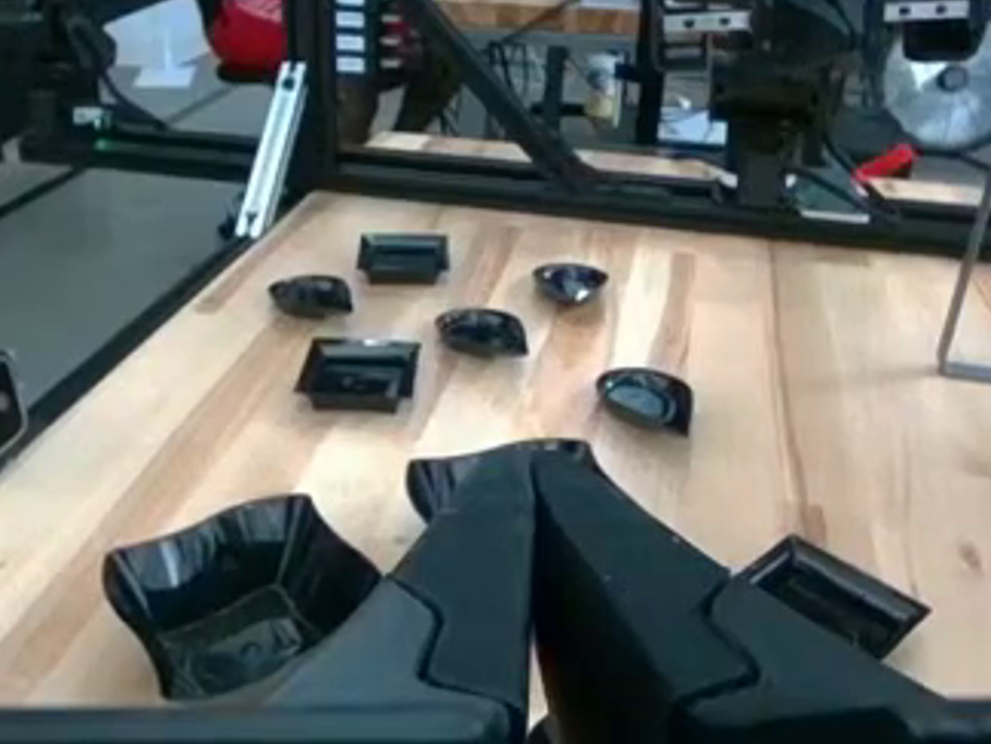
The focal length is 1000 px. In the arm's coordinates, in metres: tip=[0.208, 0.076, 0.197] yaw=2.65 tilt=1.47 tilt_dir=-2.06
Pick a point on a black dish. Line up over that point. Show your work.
Black dish: pixel (646, 396)
Spot straight below the gripper: below the picture
Gap right in the picture ~ 0.088 m
Gap up in the picture ~ 0.375 m
Picture right, in the arm's axes = (cos(yaw), sin(yaw)) = (cos(2.65), sin(2.65)) = (-0.882, 0.472)
Picture up, in the arm's axes = (-sin(yaw), cos(yaw)) = (-0.472, -0.882)
Move = gap right * picture right + gap up * picture up = 0.088 * (-0.882, 0.472) + 0.375 * (-0.472, -0.882) = (-0.255, -0.289) m
Goal = tip + move = (0.208, 0.076) + (-0.255, -0.289) = (-0.047, -0.213) m
Distance to move = sqrt((-0.255)**2 + (-0.289)**2) = 0.385 m
Lined up before moving (within 0.02 m)? 0.385 >= 0.02, so no
